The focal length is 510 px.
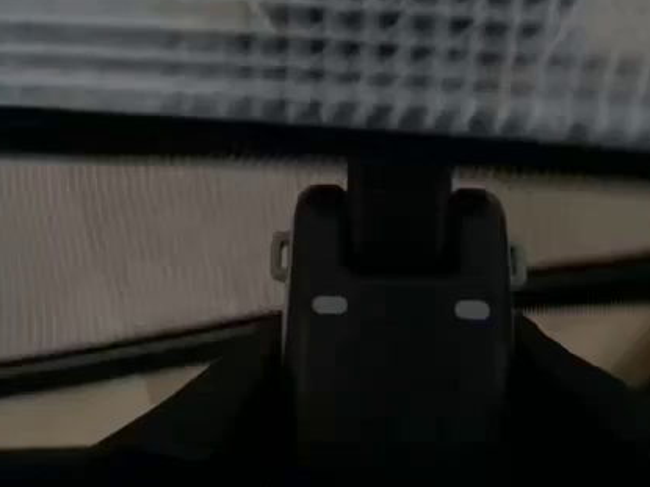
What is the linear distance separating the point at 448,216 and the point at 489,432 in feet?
0.117

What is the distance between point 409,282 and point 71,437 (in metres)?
0.152

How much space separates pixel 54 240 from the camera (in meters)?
0.182

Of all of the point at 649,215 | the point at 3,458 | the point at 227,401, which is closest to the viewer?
the point at 3,458

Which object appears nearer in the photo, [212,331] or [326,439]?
[326,439]

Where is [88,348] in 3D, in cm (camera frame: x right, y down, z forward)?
(-8.2, 3.7, 17.9)

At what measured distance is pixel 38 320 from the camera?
182mm

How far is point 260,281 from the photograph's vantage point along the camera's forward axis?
171 millimetres

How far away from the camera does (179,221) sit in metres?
0.176

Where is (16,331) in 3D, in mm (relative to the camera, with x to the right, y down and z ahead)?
(-110, 31, 183)

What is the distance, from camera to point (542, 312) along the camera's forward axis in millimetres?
160

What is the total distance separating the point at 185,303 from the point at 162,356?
2.0 cm

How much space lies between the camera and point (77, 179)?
0.597 ft

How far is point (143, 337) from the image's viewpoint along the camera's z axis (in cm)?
17.7

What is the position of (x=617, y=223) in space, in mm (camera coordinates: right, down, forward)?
(93, -6, 158)

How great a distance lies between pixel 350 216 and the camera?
8.8 centimetres

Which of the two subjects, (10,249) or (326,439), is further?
(10,249)

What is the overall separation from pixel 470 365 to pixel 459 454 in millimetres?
14

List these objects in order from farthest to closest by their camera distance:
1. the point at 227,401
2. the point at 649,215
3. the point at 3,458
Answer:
1. the point at 649,215
2. the point at 227,401
3. the point at 3,458

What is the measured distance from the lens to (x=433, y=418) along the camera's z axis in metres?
0.080

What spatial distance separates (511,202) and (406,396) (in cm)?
10.1

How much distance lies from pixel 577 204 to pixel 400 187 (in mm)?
102

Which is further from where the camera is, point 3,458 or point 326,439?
point 326,439
